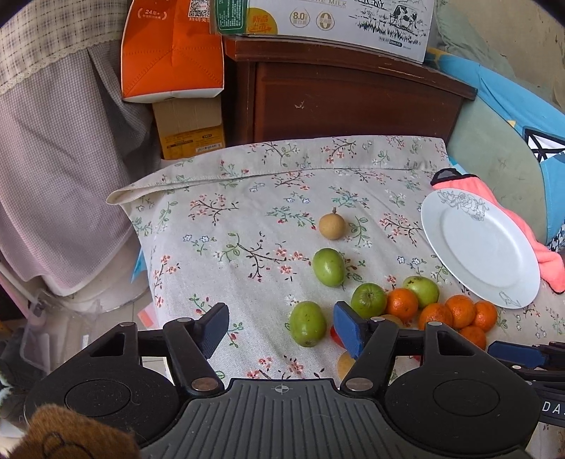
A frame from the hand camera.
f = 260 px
**Question:** From the camera, how far is the green fruit @ (307,323)?
[A] 3.9 inches [B] 6.9 inches
**Answer:** [B] 6.9 inches

**Question:** From the camera, how far is the milk carton box @ (325,21)?
[A] 11.2 inches [B] 23.0 inches [C] 2.7 inches [D] 5.5 inches
**Answer:** [A] 11.2 inches

**Question:** From the camera, how far is the point at (360,67)?
[A] 3.1 inches [B] 11.8 inches [C] 6.0 inches
**Answer:** [B] 11.8 inches

**Question:** From the camera, how far is the dark wooden cabinet @ (353,95)?
[A] 13.6 inches [B] 24.4 inches
**Answer:** [A] 13.6 inches

**Question:** From the camera, how far is the orange box @ (171,53)?
[A] 11.8 inches [B] 5.5 inches
**Answer:** [A] 11.8 inches

**Question:** From the camera, how far is the point at (384,373)?
[A] 1.7 inches [B] 2.4 inches
**Answer:** [B] 2.4 inches

